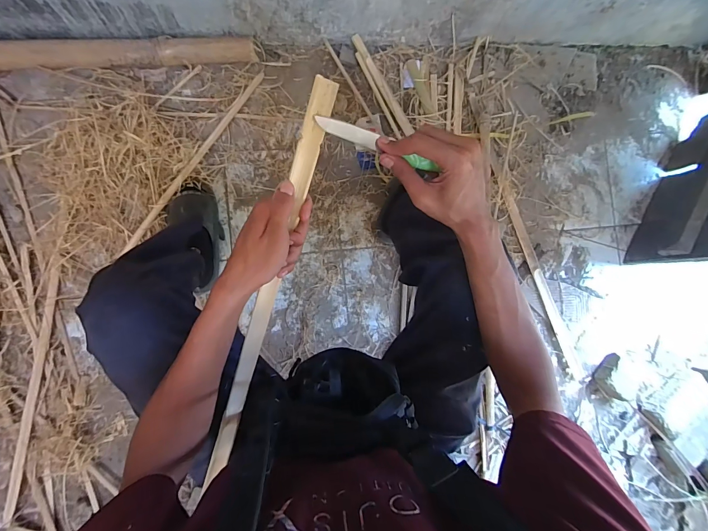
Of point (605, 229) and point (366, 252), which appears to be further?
point (605, 229)

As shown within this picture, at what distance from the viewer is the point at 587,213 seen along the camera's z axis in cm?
114.4

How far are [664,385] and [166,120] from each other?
173.9 centimetres

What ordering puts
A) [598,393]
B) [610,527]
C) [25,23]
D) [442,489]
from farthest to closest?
[598,393], [25,23], [442,489], [610,527]

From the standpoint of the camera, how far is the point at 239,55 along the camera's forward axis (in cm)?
95.2

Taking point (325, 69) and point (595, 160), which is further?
point (595, 160)

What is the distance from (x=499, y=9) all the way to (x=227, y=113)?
0.818 m

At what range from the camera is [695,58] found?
1.261 m

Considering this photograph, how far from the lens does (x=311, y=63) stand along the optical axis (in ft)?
3.343

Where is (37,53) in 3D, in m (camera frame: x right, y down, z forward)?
(-0.812, -0.543, 0.880)

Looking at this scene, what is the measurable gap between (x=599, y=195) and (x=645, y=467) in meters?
0.917

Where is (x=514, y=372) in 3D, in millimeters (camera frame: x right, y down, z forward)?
(211, 141, 451)

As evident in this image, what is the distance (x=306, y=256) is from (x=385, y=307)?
0.275m

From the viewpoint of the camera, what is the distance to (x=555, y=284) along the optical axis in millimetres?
1102

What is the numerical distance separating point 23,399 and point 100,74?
882mm

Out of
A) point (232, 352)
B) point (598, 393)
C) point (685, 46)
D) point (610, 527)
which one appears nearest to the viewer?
point (610, 527)

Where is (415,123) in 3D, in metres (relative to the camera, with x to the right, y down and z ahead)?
(0.183, -0.423, 1.024)

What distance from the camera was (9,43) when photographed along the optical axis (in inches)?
33.97

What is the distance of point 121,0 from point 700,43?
184.6 cm

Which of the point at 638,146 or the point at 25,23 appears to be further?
the point at 638,146

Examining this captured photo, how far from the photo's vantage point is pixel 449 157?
34.9 cm

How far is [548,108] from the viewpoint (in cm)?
113.7

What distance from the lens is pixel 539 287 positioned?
1.079m
